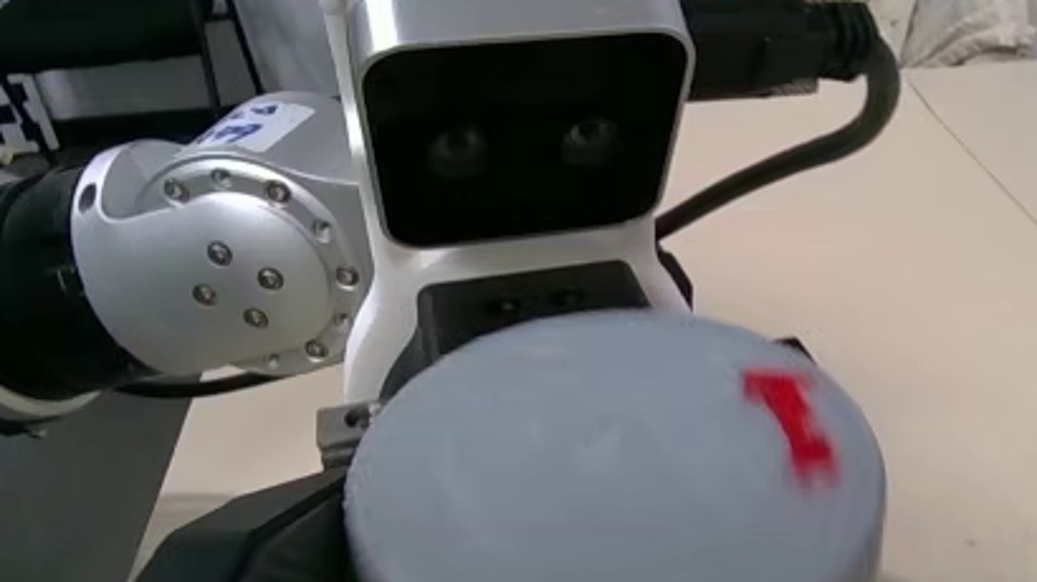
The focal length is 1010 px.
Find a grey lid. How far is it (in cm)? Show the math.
Position in the image: (595, 532)
Edge pixels: (347, 518), (881, 518)
Span in the image = 881 - 347 = 534 px
Actual span ≈ 4.5 cm
Distance from the camera = focal length · actual span / span in the image = 1010 · 4.5 / 534 = 8.5 cm
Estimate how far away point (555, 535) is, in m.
0.08
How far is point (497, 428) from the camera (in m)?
0.09
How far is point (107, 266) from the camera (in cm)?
21.7
